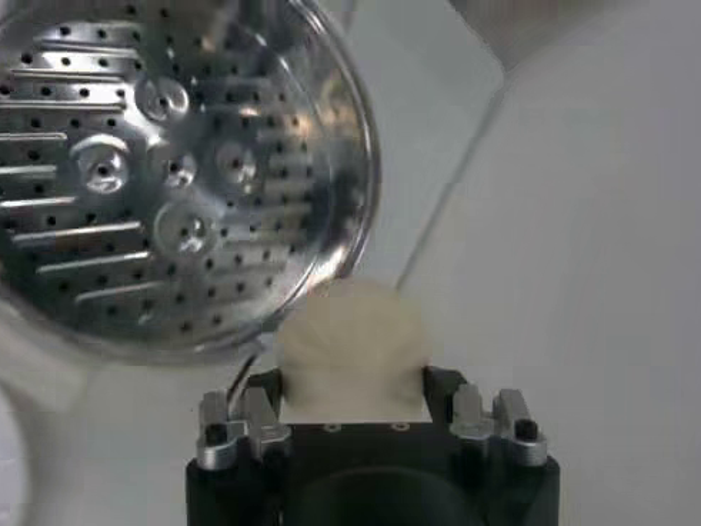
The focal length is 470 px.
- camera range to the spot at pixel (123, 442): 44.9 centimeters.
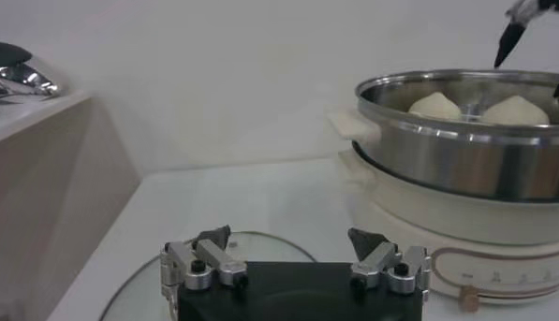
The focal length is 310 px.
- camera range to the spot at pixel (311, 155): 72.1 centimeters.
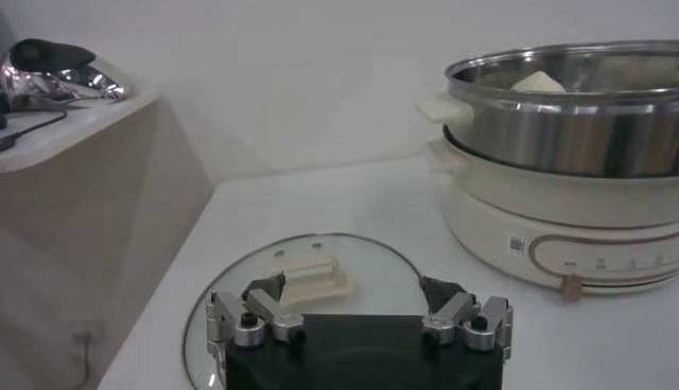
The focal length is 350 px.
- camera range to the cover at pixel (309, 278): 38.6 centimeters.
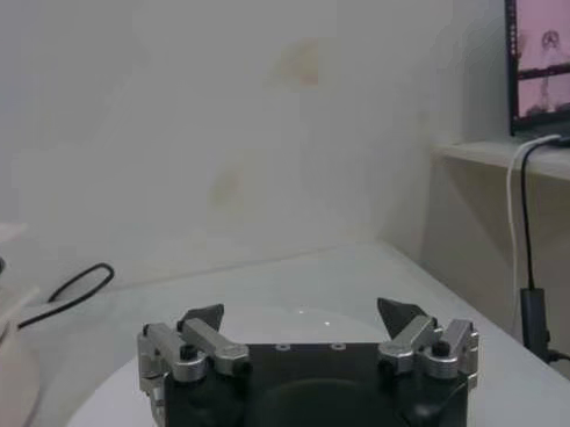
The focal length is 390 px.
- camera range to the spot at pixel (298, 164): 65.3 centimeters.
